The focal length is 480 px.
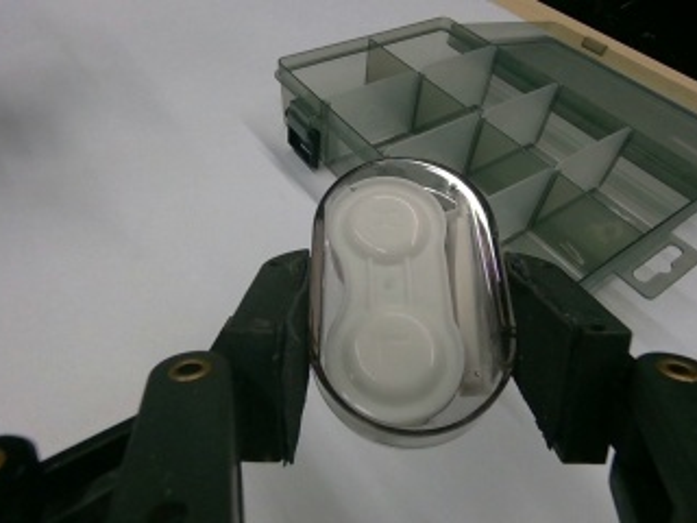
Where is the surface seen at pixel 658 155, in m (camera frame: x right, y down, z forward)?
(0.156, -0.053, 0.230)

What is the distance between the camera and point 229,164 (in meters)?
0.27

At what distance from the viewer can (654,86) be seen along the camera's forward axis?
33.9cm

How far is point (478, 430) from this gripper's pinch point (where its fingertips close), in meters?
0.09

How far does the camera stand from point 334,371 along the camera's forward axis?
77 millimetres

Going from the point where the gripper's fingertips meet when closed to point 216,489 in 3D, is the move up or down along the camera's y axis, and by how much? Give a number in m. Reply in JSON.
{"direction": "down", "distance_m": 0.016}

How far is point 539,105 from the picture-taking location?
0.26 m

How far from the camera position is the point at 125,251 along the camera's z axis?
222 mm

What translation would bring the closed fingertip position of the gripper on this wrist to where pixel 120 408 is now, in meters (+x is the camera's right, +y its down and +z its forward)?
(-0.096, 0.047, 0.063)

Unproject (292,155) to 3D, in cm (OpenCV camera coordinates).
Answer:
(-3.2, -6.1, 27.3)

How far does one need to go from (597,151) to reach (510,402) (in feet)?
0.43

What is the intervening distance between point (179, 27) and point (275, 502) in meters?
0.35

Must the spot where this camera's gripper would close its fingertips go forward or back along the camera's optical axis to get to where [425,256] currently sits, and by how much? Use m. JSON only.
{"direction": "back", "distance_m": 0.030}

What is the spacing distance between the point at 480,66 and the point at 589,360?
10.28 inches

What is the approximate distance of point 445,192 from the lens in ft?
0.29

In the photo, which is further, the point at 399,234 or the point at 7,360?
the point at 7,360

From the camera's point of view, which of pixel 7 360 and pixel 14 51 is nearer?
pixel 7 360

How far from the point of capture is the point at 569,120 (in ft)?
0.87

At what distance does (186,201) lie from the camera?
244 millimetres

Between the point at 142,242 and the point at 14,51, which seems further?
the point at 14,51

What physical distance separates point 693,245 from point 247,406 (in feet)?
0.88

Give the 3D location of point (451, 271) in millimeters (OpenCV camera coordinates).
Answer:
(18, 2, 84)

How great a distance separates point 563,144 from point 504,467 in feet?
0.64

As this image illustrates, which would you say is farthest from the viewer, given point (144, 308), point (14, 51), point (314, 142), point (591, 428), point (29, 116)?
point (14, 51)

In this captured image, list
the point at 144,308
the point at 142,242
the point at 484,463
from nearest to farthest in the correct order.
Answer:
the point at 484,463
the point at 144,308
the point at 142,242

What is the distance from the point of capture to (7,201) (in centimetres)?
23.9

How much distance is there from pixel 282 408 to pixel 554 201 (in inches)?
7.56
